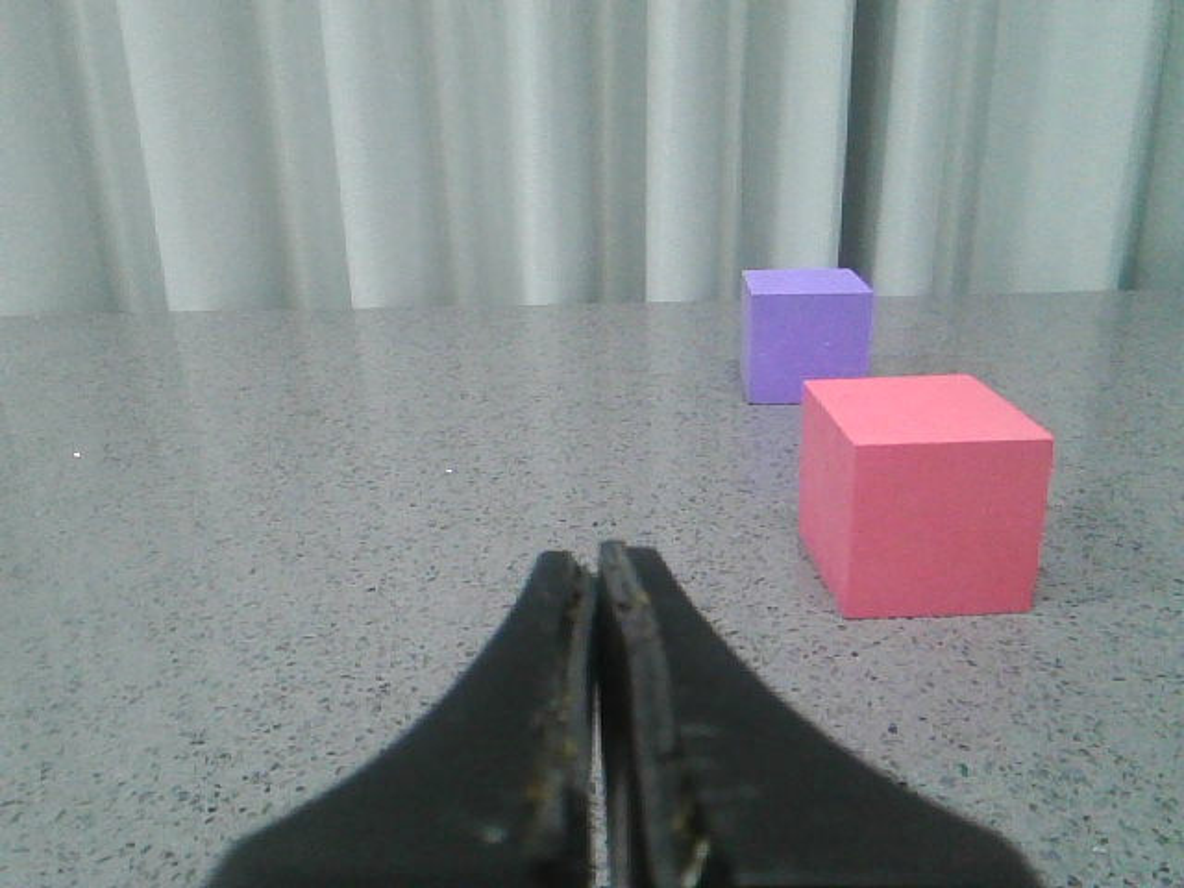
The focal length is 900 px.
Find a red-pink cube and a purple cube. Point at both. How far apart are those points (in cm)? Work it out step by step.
Red-pink cube: at (927, 472), depth ≈ 27.2 cm
Purple cube: at (807, 315), depth ≈ 46.0 cm
Offset in the image plane ≈ 6.6 cm
Depth offset = 46.0 − 27.2 = 18.8 cm
Total distance = √(offset in the image plane² + depth offset²) = √(6.6² + 18.8²) = 19.9 cm
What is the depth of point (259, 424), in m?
0.47
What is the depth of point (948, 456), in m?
0.27
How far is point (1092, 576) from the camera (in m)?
0.31
